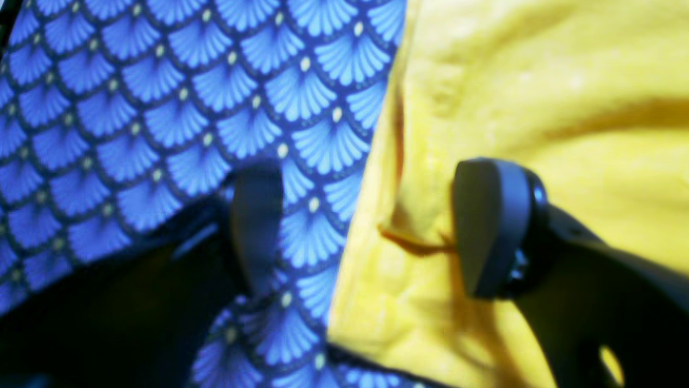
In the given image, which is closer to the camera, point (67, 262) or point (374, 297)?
point (374, 297)

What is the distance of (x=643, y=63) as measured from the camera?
0.103 meters

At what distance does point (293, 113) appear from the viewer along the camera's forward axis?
0.495 feet

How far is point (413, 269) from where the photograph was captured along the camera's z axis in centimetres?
12.5

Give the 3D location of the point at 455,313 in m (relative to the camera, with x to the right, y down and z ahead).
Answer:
(0.041, 0.044, 0.119)

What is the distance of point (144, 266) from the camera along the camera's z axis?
0.211 ft

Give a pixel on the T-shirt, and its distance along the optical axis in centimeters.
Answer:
[588,99], 10.9 centimeters

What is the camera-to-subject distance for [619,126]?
108 millimetres

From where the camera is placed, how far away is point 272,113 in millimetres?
153

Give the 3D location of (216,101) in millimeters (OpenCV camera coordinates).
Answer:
(-58, -42, 161)

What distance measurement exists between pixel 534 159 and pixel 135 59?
0.189m

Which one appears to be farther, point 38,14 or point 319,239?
point 38,14

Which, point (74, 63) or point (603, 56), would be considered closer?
point (603, 56)

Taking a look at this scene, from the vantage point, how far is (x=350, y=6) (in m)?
0.153

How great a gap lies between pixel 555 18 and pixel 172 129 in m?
0.163

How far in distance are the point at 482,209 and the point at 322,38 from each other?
0.110m

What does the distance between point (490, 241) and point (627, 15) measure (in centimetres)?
9.4

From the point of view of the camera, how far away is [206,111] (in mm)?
161
